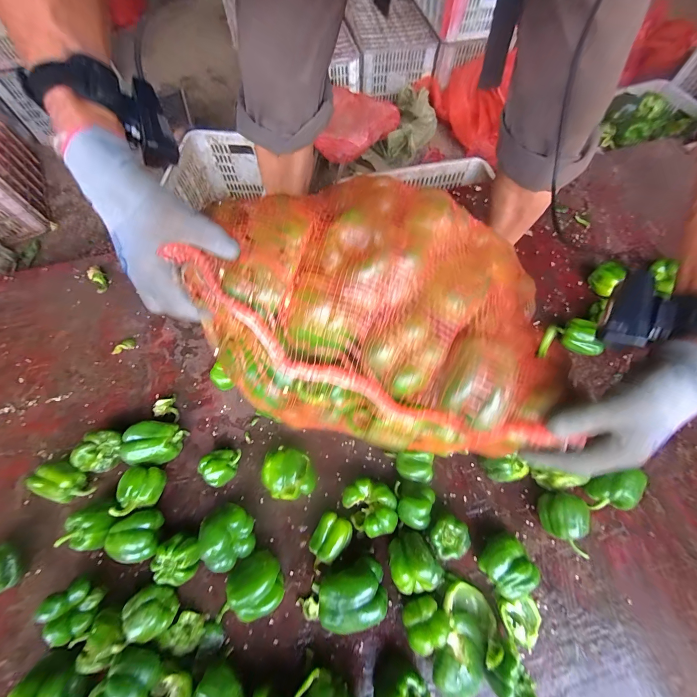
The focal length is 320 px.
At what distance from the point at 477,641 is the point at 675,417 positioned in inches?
18.42

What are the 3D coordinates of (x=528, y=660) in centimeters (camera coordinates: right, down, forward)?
(28.1, 48.6, 49.2)

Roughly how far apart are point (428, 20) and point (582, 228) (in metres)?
1.233

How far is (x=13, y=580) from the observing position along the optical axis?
0.523 m

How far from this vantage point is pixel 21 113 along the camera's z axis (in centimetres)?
132.5

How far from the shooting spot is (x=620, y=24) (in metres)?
0.354

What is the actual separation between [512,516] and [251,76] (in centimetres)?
77.8

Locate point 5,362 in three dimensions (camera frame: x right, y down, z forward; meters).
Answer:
(-0.755, 0.030, 0.694)

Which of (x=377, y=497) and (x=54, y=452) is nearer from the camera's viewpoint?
(x=377, y=497)

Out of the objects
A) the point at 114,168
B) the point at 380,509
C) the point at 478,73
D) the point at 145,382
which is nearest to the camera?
the point at 114,168

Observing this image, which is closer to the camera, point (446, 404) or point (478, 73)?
point (446, 404)

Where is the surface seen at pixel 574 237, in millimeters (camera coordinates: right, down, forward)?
(603, -295, 843)

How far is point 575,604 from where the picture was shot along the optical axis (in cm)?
51.6

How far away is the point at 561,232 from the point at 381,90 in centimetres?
112.2

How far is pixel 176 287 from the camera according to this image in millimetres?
275

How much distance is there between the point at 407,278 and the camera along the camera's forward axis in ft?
0.951

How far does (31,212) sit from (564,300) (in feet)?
6.034

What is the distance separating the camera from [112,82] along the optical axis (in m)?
0.259

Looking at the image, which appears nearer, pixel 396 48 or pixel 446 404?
pixel 446 404

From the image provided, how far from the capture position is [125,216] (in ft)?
0.870

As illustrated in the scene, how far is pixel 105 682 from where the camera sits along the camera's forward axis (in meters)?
0.440

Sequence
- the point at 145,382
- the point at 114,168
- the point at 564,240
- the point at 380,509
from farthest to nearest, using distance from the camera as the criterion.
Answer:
the point at 564,240, the point at 145,382, the point at 380,509, the point at 114,168

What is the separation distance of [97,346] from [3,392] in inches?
7.86
